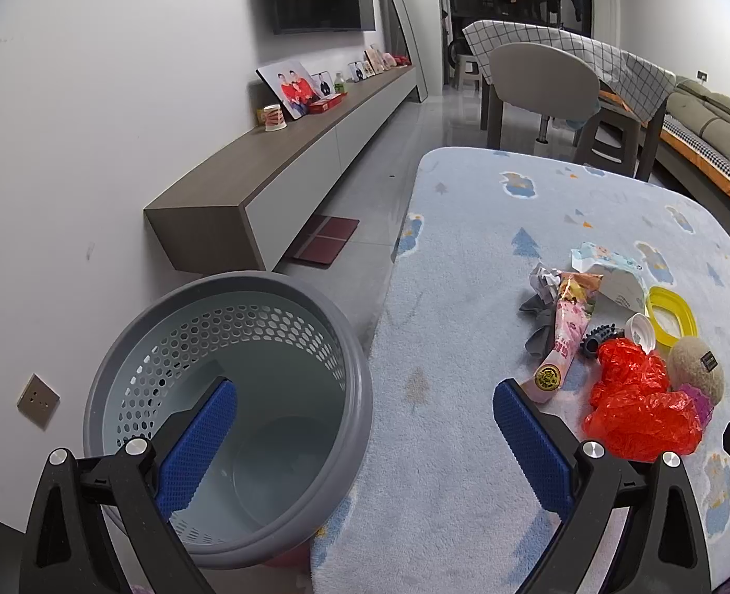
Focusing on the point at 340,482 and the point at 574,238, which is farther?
the point at 574,238

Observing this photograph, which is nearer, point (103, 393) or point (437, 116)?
point (103, 393)

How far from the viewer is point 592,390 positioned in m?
0.193

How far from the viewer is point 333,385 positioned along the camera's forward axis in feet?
1.102

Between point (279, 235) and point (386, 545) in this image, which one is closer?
point (386, 545)

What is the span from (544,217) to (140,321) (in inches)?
19.30

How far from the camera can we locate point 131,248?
0.618 meters

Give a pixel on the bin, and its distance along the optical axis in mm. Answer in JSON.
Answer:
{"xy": [287, 429], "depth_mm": 421}

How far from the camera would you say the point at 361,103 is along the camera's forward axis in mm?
1128

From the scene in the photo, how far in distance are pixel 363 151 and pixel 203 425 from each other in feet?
5.949

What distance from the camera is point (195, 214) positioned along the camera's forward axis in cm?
60.2

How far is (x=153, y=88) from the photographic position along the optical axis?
1.789ft

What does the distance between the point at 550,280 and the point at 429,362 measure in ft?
0.414

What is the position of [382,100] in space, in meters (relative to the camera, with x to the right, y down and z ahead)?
(0.089, -1.007, 1.423)

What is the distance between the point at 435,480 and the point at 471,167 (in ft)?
1.508

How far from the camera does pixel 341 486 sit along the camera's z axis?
165 mm

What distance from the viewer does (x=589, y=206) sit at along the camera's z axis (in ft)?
1.242

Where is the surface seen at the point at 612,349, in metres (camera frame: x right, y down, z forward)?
(0.183, 0.039, 0.183)
